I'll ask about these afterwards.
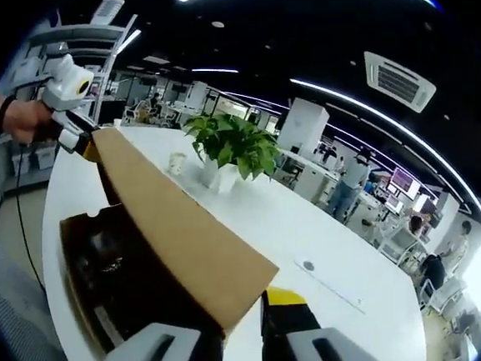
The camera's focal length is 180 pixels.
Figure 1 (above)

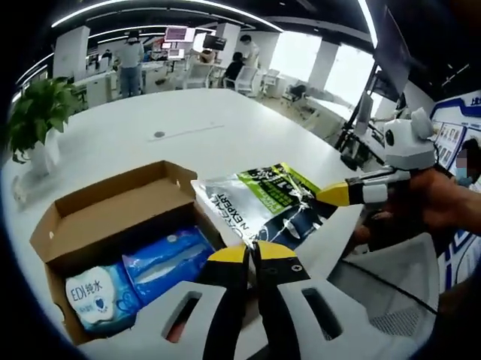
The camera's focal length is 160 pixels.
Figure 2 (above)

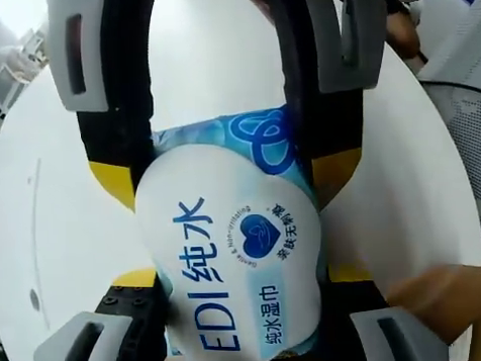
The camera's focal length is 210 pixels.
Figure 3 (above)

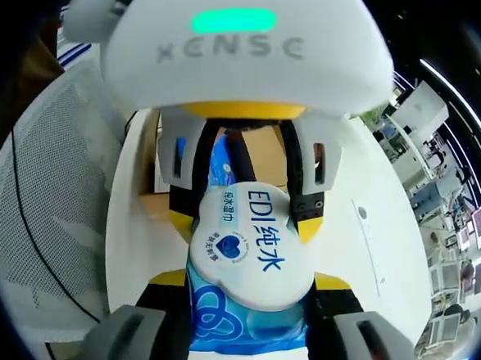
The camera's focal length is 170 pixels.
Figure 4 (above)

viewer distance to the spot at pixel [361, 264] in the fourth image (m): 0.3
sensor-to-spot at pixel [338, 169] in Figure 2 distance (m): 0.6
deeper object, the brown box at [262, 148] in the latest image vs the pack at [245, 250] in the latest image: brown box
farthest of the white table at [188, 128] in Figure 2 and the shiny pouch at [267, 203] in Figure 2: white table
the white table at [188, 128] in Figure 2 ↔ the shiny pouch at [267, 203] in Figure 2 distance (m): 0.5
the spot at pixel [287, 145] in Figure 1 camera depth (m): 5.4
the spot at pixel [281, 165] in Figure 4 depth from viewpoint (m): 0.4
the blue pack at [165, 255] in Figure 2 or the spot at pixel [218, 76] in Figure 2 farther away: spot at pixel [218, 76] in Figure 2
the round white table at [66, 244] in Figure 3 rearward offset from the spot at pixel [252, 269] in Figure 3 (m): 0.1
